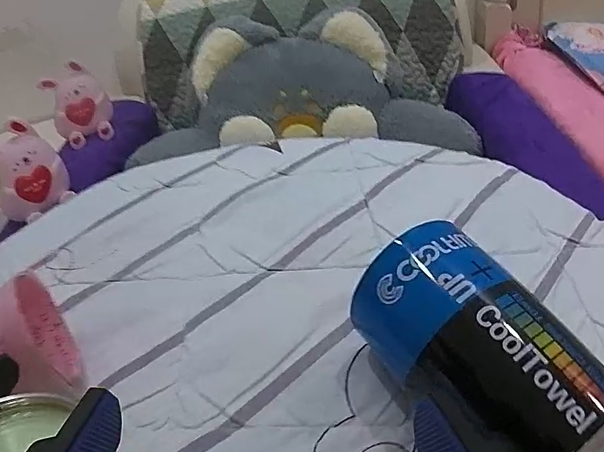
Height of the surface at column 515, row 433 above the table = 48 mm
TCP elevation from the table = 62 mm
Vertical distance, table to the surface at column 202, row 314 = 0 mm
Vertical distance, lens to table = 179 mm
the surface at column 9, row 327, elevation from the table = 55 mm
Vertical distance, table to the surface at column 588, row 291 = 0 mm
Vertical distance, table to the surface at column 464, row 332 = 55 mm
